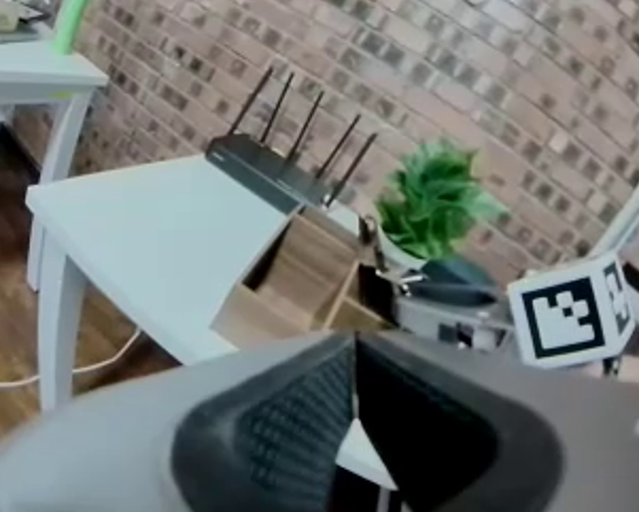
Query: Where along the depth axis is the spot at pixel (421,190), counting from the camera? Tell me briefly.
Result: The depth is 18.8 in.
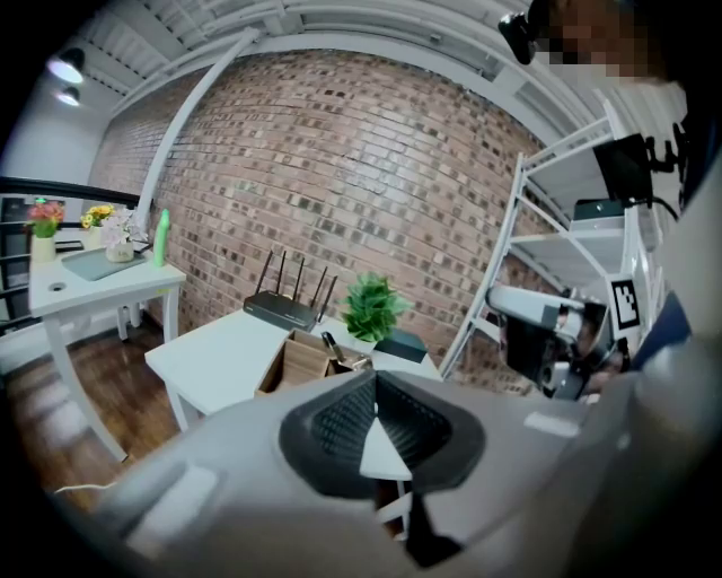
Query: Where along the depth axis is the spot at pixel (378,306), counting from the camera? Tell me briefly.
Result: The depth is 18.1 in.
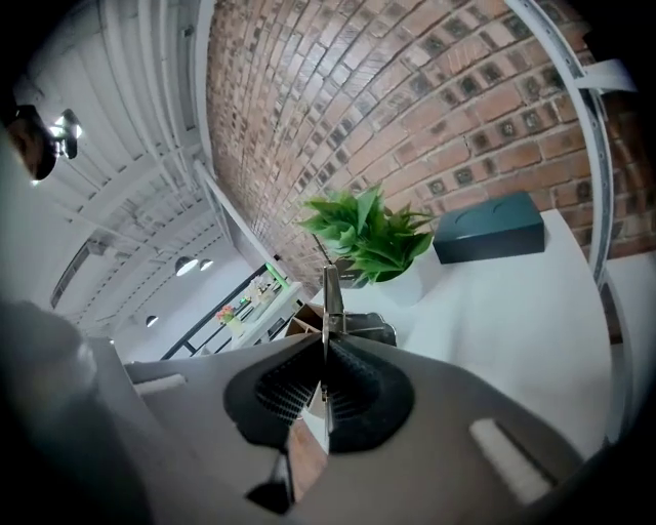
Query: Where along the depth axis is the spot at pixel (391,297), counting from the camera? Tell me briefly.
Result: The depth is 12.4 in.
